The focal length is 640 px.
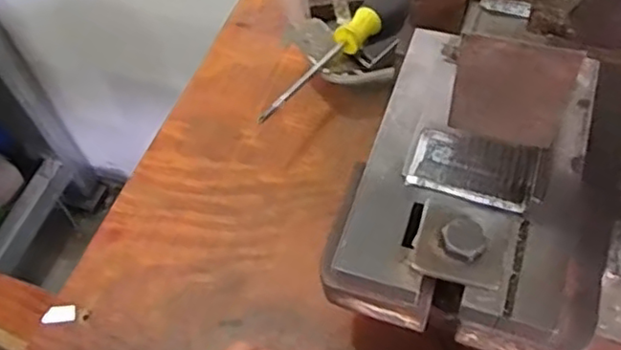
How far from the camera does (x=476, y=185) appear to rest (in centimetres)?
30.9

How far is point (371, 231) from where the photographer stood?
302 mm

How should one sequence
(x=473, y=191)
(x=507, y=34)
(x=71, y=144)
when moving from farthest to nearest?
(x=71, y=144), (x=473, y=191), (x=507, y=34)

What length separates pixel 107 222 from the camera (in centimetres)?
42.9

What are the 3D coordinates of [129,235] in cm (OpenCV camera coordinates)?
(-12.1, 4.1, 42.8)

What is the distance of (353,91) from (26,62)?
73.6cm

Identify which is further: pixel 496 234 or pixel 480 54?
pixel 496 234

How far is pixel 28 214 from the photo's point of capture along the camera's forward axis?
1.136 metres

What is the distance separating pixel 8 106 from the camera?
1.131m

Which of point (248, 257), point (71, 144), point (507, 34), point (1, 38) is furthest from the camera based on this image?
point (71, 144)

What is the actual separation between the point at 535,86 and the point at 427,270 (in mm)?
97

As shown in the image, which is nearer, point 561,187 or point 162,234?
point 561,187

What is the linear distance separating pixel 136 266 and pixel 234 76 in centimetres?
15.9

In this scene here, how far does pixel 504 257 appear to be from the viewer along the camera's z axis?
0.289 metres

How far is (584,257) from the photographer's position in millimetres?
301

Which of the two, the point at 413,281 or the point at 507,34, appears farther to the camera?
the point at 413,281

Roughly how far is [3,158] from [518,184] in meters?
1.073

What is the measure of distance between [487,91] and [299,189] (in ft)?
0.681

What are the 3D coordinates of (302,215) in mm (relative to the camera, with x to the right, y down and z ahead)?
(-5, 27, 423)

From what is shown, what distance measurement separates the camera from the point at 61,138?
114.7 centimetres

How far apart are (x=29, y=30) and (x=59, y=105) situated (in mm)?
165

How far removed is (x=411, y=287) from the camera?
28.9 cm

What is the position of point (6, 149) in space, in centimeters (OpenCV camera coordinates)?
(-56.7, -4.7, 119.5)
